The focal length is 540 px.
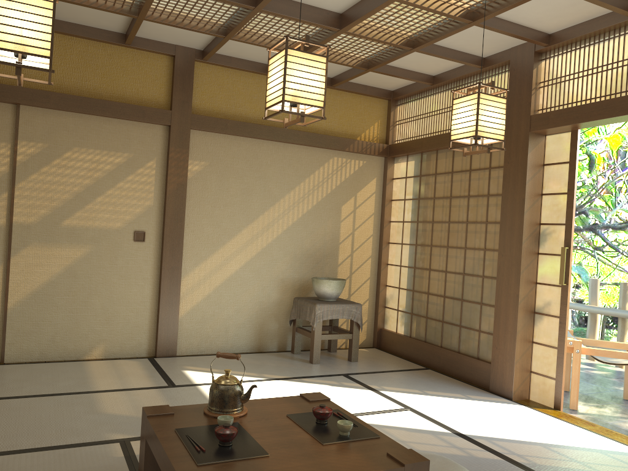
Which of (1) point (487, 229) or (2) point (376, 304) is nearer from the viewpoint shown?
(1) point (487, 229)

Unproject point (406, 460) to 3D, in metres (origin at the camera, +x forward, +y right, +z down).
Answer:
(2.26, 0.38, 0.93)

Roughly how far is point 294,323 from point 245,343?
0.55 meters

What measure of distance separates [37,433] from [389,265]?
161 inches

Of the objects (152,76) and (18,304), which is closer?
(18,304)

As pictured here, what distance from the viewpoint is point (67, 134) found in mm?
4860

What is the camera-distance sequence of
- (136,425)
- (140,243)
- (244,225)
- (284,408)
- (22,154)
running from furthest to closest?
(244,225), (140,243), (22,154), (136,425), (284,408)

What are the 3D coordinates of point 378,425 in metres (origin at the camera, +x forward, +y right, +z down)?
(3.67, 0.43, 1.28)

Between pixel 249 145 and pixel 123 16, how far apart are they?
5.53 ft

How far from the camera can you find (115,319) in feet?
16.7

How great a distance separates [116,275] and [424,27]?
3.50m

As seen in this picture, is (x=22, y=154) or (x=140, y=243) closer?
(x=22, y=154)

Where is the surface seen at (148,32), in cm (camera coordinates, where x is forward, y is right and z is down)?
(490, -150, -183)

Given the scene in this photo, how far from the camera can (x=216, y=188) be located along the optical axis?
5482mm

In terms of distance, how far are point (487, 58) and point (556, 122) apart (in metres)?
1.08

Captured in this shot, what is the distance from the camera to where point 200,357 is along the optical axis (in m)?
5.28

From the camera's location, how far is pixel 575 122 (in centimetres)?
412

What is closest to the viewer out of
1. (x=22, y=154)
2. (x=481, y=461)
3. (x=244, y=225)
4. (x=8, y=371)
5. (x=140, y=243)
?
(x=481, y=461)

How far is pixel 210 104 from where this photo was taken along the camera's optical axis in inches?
214

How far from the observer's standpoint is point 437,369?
5.41 metres

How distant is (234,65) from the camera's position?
17.9 ft

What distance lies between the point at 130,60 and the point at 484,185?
3496mm

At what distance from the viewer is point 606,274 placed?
374 inches
